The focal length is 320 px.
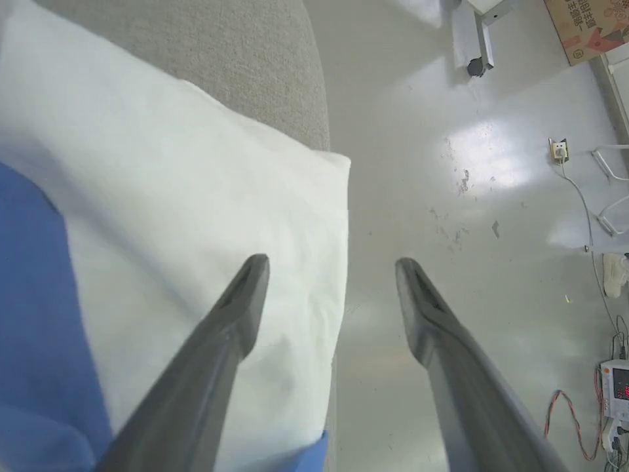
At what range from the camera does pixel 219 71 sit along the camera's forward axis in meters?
0.17

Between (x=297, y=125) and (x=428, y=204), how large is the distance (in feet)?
2.37

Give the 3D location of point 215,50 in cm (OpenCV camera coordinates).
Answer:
(-5.1, -9.6, 16.5)

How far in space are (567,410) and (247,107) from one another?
160.1 cm

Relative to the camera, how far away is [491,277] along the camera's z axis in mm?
974

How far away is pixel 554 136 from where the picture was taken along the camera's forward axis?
4.733 feet

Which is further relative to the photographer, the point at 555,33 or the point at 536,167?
the point at 555,33

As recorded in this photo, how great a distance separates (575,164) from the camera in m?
1.55

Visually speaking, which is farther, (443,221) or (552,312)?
(552,312)

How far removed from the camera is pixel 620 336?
162.4 centimetres

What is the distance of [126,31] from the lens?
13.8 cm

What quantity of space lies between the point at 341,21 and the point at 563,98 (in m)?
1.51

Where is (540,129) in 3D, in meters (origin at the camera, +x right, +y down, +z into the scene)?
(0.993, -0.466, 1.366)

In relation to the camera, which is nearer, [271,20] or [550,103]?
[271,20]

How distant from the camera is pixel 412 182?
2.702ft

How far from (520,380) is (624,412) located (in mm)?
980

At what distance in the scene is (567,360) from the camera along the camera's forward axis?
3.996 ft
